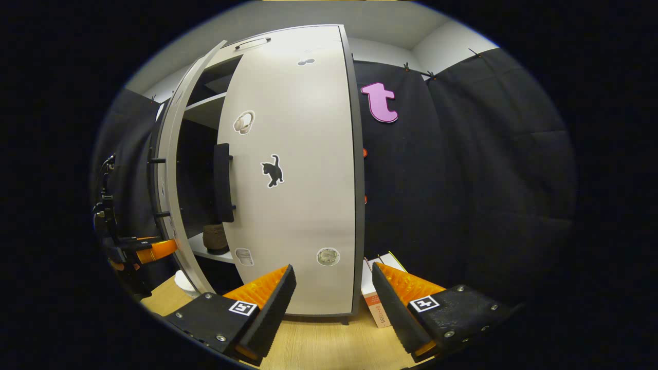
How far away does pixel (225,219) sit from the point where this was shot in centimeters? Round it. -> 23 cm
Please tell me the depth of pixel (465,197) as seen from the camera. Answer in centimeters. Round it. -> 68 cm
Work out how far pixel (458,151) is from the camera's viewpoint. Answer in centimeters. Round it. -> 71 cm
Depth of pixel (401,108) from the viewer in centimeters? Round it. -> 84 cm
